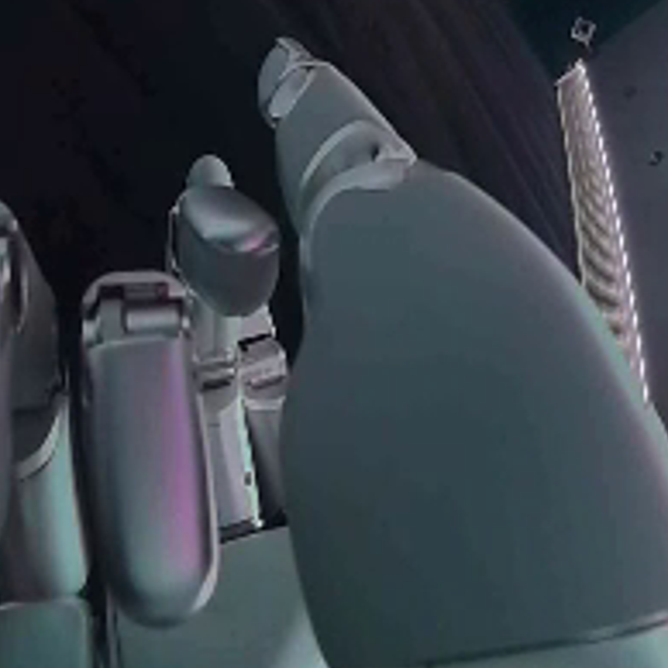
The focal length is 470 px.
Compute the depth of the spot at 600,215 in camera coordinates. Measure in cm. 195
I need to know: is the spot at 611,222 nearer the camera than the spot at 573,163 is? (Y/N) Y
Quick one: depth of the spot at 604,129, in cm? 221
